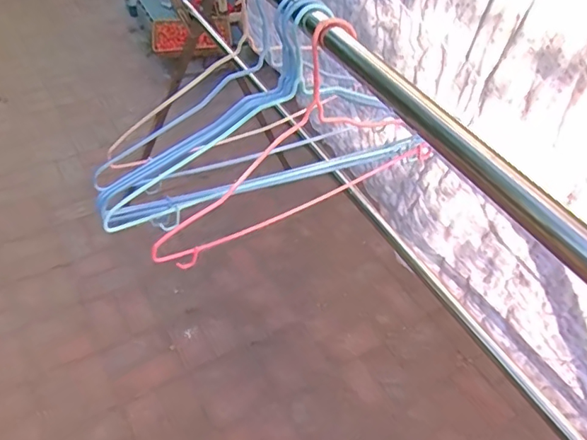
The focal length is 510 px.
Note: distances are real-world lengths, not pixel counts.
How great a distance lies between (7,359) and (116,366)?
1.053ft

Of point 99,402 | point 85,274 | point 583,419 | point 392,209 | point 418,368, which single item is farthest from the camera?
point 85,274

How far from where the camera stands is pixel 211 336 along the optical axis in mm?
1576

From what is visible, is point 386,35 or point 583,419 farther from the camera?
point 386,35

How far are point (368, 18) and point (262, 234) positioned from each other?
1032 mm

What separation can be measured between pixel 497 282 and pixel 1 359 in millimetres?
1367

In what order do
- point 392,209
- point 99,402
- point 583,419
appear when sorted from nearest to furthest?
point 583,419 → point 392,209 → point 99,402

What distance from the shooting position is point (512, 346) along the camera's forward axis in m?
0.989

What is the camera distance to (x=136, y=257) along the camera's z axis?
1749 millimetres

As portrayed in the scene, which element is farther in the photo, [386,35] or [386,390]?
[386,390]

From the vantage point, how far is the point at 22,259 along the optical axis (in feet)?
5.836

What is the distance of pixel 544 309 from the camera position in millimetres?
888

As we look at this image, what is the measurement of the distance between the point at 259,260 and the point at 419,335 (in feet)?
2.017

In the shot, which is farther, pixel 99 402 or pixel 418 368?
pixel 418 368

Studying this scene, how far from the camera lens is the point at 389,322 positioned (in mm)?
1647

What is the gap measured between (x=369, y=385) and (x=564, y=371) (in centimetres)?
68.5

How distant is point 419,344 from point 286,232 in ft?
2.075

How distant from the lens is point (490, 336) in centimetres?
102.0

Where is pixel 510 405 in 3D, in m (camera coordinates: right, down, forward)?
(0.618, 0.529, 1.448)

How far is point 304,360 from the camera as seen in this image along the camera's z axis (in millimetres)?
1521

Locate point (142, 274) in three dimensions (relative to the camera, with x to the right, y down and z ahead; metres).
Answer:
(-0.509, 0.185, 1.712)

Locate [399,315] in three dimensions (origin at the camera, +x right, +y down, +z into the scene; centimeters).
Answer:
(34.7, 31.5, 166.9)

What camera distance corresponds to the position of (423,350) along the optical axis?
1.578m
